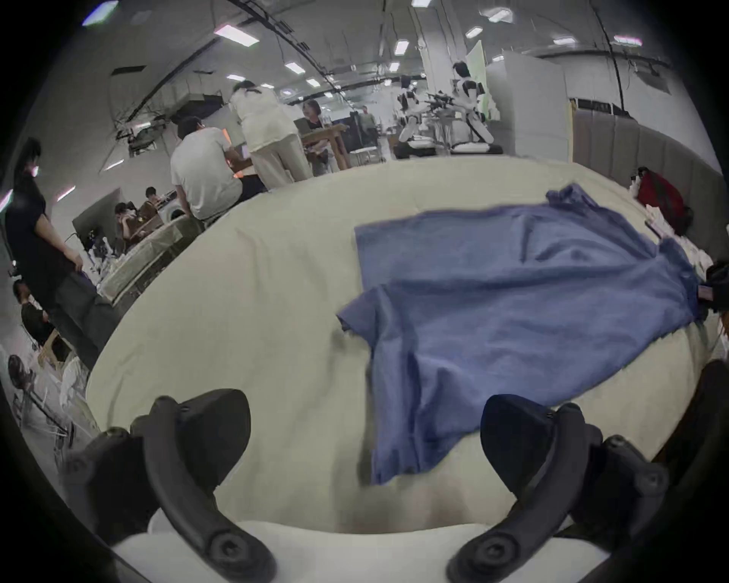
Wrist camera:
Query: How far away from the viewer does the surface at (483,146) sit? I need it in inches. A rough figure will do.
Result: 83 inches
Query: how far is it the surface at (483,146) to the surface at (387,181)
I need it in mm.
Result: 2613 millimeters
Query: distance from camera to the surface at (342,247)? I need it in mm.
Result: 329 millimeters
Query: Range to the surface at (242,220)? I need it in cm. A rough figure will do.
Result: 67 centimeters
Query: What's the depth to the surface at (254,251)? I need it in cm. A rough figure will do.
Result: 41 centimeters
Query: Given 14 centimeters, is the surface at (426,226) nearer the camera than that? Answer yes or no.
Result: No
